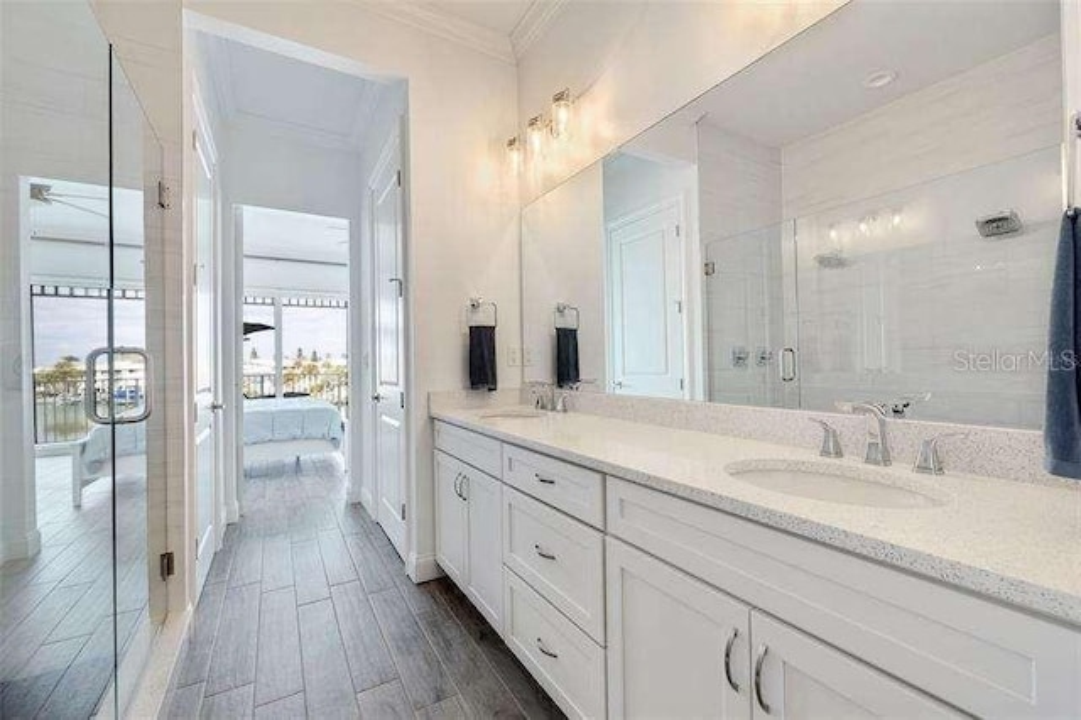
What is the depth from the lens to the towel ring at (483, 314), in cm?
264.3
